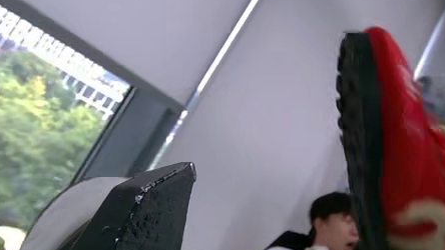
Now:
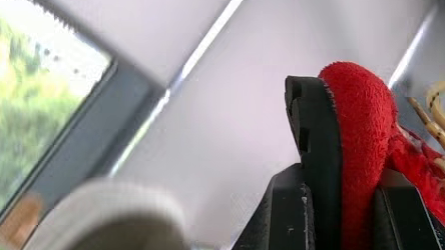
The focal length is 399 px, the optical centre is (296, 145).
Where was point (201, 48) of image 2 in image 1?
[215, 64]
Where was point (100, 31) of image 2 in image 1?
[117, 55]
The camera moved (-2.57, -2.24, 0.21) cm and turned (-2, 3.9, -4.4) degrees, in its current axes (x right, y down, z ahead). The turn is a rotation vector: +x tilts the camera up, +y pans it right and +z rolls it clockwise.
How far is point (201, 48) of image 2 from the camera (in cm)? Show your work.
Match in image 1: (215, 64)
Lens distortion: small
Without the rotation = (215, 64) rotated by (2, -3.9, 4.4) degrees = (193, 41)
Disparity in x = 193 - 201 = -8 px, too small to triangulate
Estimated depth ~ 121.1 cm
